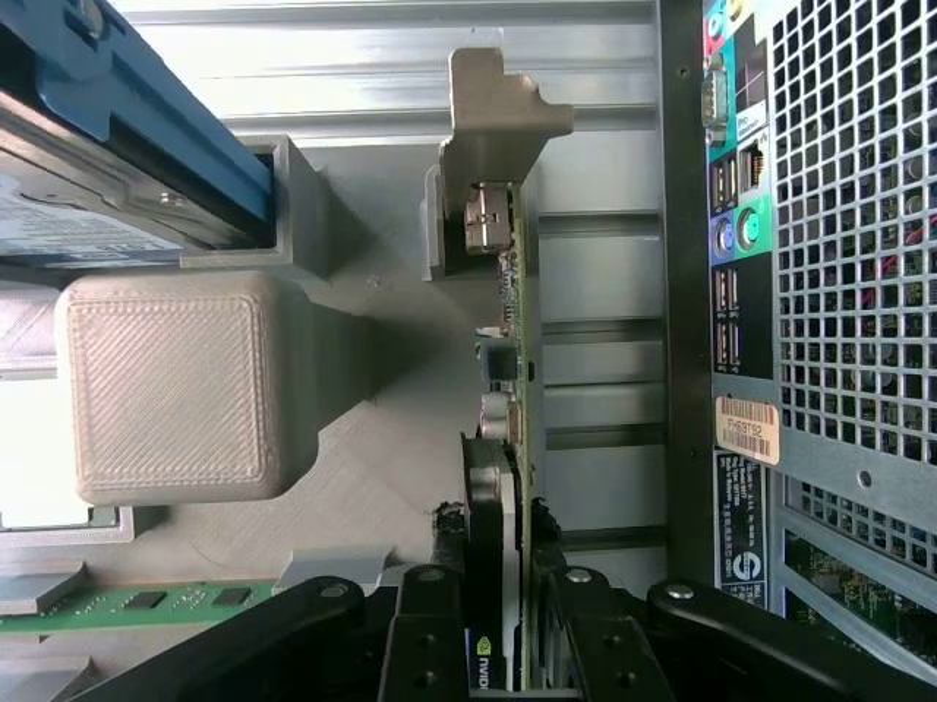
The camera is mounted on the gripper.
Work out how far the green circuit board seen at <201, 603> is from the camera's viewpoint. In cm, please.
19.4 cm
